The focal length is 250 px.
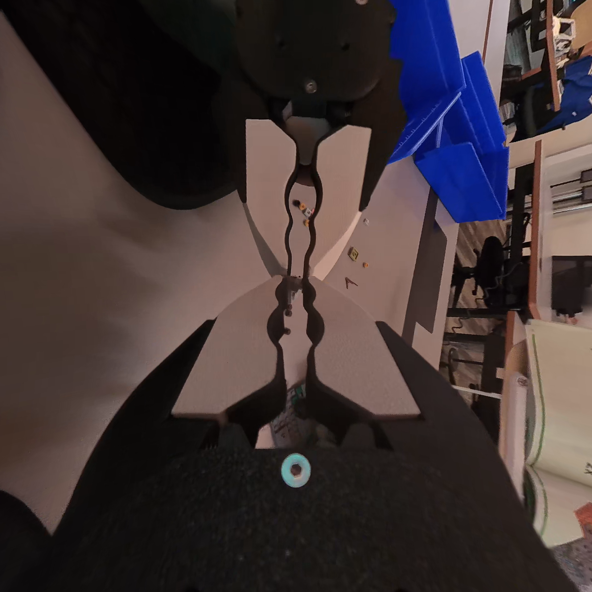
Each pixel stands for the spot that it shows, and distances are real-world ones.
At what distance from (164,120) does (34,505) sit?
28.0 cm

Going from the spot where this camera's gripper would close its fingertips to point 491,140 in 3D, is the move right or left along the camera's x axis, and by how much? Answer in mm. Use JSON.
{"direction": "right", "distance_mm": 497}

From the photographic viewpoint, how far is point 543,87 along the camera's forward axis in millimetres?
2599

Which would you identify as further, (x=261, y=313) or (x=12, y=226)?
(x=12, y=226)

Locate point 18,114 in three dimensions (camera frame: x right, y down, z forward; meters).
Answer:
(-0.175, -0.115, 0.157)

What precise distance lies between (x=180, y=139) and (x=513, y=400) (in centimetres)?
49.1

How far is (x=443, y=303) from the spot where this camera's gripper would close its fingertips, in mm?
590

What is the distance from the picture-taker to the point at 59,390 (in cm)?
16.6

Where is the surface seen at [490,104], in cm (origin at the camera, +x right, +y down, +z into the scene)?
(43.7, -43.0, 55.8)

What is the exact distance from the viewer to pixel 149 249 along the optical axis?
20.3 cm

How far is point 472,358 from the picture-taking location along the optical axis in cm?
288.7

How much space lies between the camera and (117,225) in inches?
7.43

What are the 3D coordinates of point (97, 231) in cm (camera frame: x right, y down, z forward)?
(-14.5, -4.7, 18.1)

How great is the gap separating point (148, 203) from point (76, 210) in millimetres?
47

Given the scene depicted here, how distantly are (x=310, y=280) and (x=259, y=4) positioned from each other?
0.128m

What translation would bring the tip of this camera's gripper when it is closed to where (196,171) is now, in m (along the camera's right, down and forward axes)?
(-0.084, -0.097, 0.066)

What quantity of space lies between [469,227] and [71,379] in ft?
12.508

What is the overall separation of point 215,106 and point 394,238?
15.87 inches

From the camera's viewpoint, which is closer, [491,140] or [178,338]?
[178,338]

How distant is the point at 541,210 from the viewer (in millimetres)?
1600

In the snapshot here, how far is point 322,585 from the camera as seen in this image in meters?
0.037

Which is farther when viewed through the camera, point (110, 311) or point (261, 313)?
point (110, 311)

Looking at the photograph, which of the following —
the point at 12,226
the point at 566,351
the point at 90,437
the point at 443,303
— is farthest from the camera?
the point at 443,303

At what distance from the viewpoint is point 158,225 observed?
0.207 m

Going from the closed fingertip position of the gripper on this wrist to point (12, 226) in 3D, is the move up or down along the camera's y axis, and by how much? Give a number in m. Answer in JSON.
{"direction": "up", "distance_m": 0.035}

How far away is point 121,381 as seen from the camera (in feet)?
0.618

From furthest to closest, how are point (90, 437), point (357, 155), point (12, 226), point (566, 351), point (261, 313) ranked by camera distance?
1. point (566, 351)
2. point (90, 437)
3. point (12, 226)
4. point (357, 155)
5. point (261, 313)
